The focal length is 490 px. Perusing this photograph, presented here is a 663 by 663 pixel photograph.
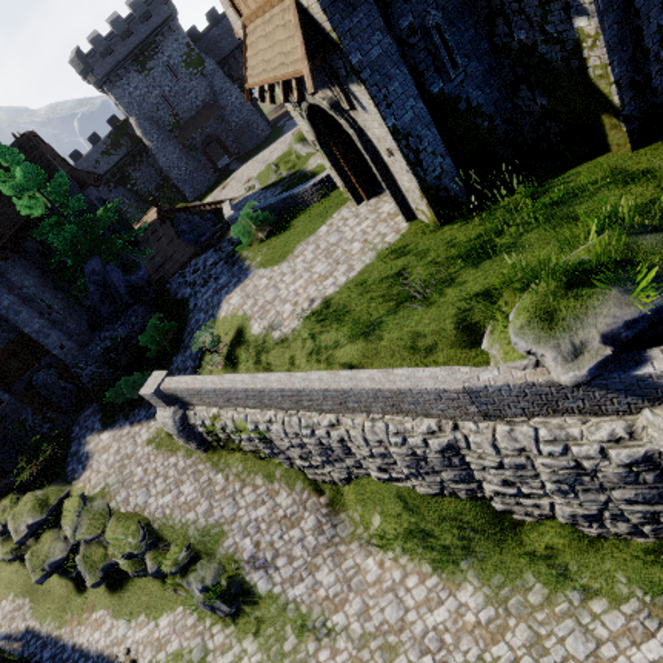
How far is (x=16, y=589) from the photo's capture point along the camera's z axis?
2029 centimetres

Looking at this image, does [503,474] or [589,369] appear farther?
[503,474]

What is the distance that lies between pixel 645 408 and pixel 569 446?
132 centimetres

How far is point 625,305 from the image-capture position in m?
7.47

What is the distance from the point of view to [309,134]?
54.2ft

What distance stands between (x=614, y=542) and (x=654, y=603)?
45.2 inches

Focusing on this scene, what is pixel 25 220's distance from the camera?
25454 millimetres

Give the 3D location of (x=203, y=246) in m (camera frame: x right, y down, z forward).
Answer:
(-6.43, -4.16, 24.74)

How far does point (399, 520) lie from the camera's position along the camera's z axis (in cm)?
1218

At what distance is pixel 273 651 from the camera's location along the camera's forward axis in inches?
475

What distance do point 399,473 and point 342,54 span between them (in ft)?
30.6

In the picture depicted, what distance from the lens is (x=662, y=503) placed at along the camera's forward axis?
836 cm

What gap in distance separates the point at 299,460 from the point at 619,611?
819cm

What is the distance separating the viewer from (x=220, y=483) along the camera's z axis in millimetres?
16189

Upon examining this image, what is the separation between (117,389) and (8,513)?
7.02 meters

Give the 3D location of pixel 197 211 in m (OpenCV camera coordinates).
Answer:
(-9.51, -8.35, 35.07)

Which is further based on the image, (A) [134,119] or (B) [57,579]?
(A) [134,119]

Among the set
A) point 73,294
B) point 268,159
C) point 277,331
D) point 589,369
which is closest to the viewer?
point 589,369

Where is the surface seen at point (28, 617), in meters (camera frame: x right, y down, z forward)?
(-12.50, 11.80, 18.92)

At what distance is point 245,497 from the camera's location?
50.5ft

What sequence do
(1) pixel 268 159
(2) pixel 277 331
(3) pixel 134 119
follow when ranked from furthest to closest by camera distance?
(3) pixel 134 119 → (1) pixel 268 159 → (2) pixel 277 331

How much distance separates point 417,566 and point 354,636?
2.23m

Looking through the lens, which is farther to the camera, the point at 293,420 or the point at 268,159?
the point at 268,159
